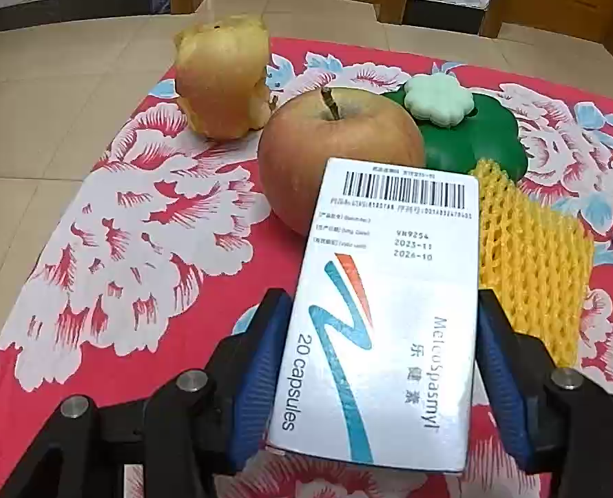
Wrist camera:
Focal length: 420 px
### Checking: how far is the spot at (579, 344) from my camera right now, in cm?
around 16.0 cm

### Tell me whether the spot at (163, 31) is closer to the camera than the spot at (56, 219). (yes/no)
no

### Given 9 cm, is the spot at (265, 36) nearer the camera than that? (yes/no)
no

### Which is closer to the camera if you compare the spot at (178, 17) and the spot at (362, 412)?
the spot at (362, 412)

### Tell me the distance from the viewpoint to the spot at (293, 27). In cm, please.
around 147.7 cm

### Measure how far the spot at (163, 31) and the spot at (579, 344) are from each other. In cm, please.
around 171.8 cm

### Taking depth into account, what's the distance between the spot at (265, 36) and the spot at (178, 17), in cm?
around 165.6 cm

